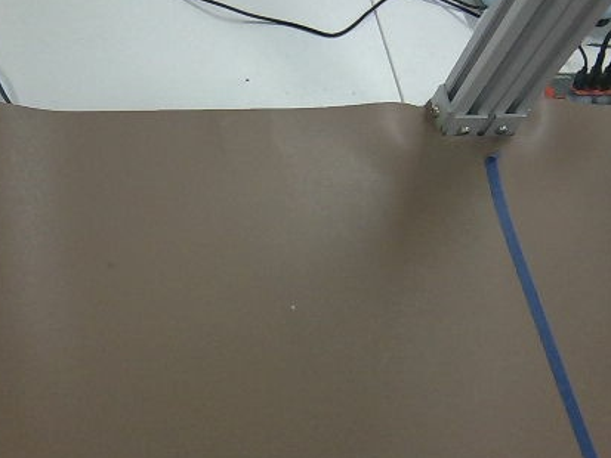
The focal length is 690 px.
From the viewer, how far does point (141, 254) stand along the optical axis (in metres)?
0.425

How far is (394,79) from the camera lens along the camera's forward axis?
688mm

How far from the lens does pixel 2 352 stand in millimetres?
380

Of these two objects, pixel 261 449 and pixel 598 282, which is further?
pixel 598 282

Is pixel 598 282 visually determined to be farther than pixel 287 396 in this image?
Yes

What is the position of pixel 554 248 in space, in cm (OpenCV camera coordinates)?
(18.0, 1.5, 49.7)

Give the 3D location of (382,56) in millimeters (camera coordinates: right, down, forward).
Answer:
(78, -174, 699)

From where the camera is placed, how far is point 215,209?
45.2 centimetres

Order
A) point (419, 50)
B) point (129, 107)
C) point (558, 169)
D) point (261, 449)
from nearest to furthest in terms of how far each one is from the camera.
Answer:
point (261, 449) → point (558, 169) → point (129, 107) → point (419, 50)

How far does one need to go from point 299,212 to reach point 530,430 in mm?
204

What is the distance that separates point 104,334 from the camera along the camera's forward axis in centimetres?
39.7

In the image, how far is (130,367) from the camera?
0.392 meters

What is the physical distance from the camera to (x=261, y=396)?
1.310 feet

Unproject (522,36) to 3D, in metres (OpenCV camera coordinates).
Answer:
(0.138, -0.122, 0.439)

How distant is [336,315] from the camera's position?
1.426ft

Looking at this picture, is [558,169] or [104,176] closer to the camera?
[104,176]

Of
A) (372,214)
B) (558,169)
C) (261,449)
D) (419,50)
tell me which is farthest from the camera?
(419,50)

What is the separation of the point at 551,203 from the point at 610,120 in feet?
0.372

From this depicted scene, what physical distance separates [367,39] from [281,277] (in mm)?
358

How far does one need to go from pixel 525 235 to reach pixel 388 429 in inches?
7.20

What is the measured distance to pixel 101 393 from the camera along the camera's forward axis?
1.250ft

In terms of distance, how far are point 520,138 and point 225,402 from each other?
1.020ft

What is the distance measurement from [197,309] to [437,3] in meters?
0.493
